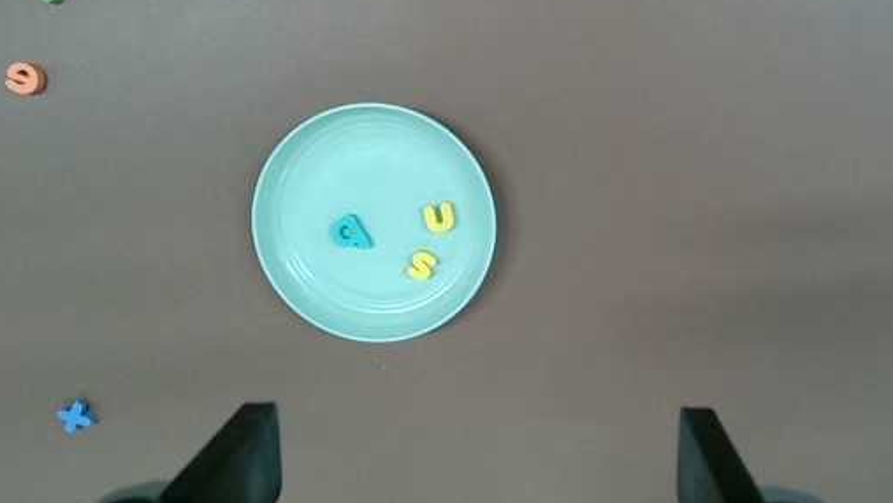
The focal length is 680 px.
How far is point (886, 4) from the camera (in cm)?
54.5
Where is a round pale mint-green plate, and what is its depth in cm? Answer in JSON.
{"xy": [375, 162], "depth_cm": 56.3}
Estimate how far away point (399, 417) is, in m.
0.603
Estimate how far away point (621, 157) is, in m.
0.566
